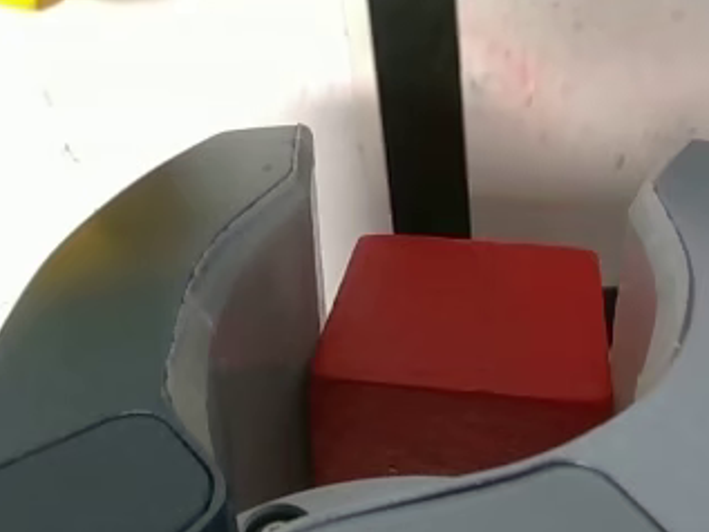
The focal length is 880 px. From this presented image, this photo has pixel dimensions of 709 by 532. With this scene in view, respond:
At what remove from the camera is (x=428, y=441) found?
0.390 ft

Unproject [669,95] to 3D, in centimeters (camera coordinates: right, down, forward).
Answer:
(6.3, -3.5, 17.8)

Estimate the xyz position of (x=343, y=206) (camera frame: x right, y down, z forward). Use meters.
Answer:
(-0.003, -0.014, 0.203)

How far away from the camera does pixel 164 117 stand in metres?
0.198

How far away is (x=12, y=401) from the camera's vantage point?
0.077m

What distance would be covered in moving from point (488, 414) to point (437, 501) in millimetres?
53

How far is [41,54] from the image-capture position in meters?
0.194

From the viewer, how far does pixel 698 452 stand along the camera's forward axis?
0.065 m

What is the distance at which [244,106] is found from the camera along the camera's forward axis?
0.193m

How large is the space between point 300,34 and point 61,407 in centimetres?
12.4

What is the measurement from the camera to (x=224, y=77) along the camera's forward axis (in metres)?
0.190

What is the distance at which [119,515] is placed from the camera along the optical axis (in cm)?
6.7

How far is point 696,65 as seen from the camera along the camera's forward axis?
0.174 m

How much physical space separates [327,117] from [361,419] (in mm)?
90

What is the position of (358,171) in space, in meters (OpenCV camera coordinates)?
(0.001, -0.022, 0.197)

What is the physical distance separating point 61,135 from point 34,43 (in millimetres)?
23
